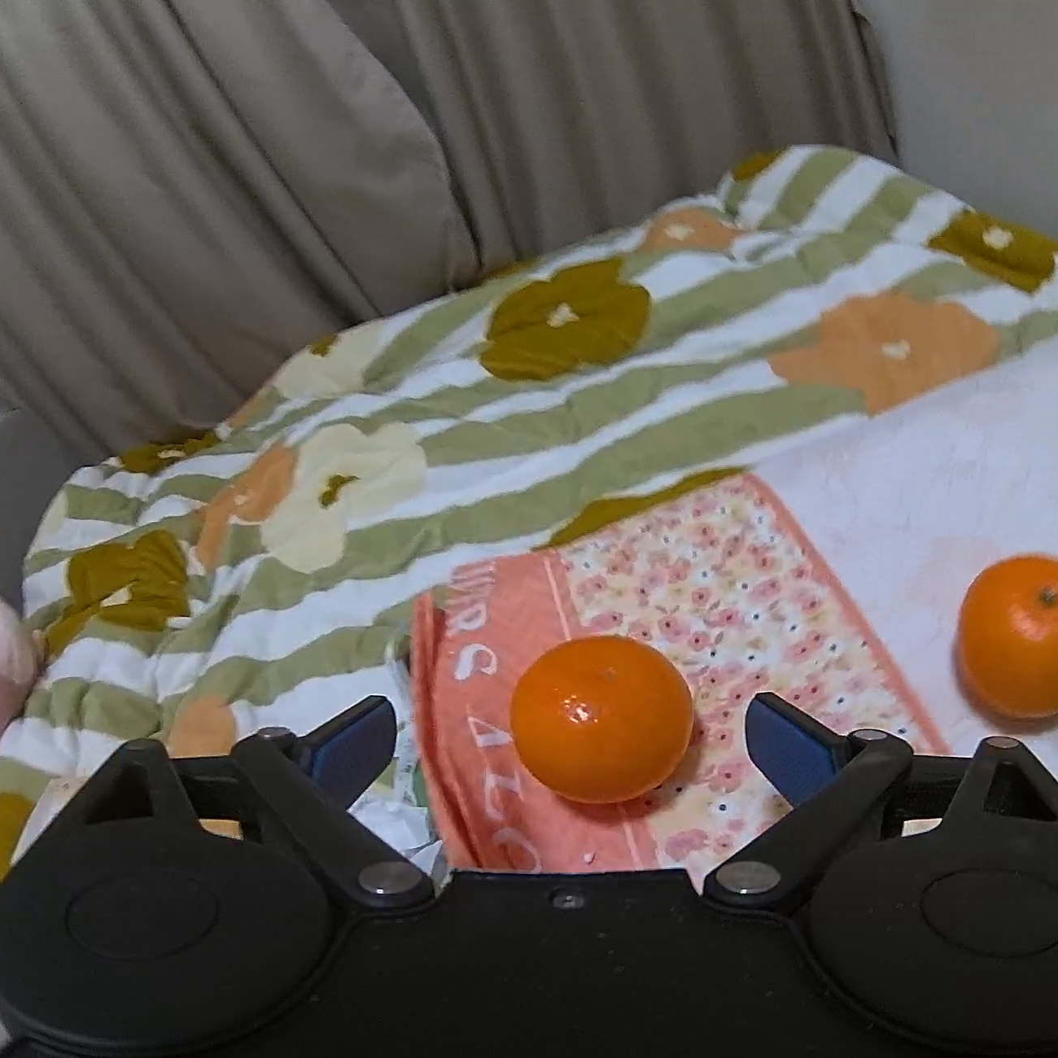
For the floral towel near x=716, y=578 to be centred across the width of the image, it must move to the left.
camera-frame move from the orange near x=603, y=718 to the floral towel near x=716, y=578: 54 millimeters to the right, 43 millimeters up and 74 millimeters forward
